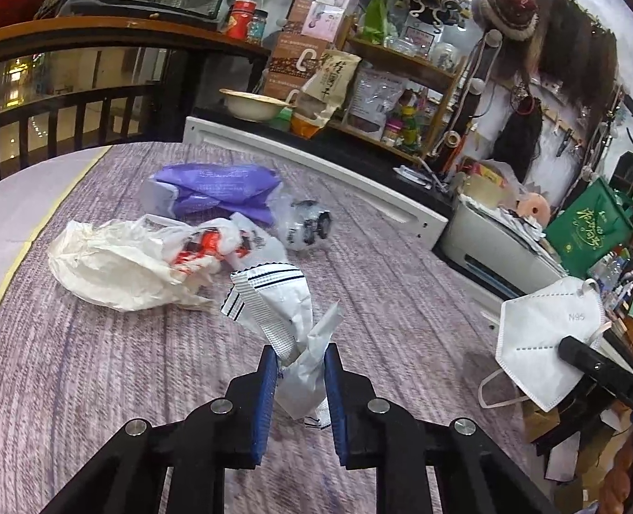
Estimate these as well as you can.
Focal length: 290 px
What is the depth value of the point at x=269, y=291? 12.4 cm
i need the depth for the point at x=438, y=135 85.5 cm
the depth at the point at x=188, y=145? 51.0 cm
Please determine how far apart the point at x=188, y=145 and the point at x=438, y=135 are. 78.6 cm
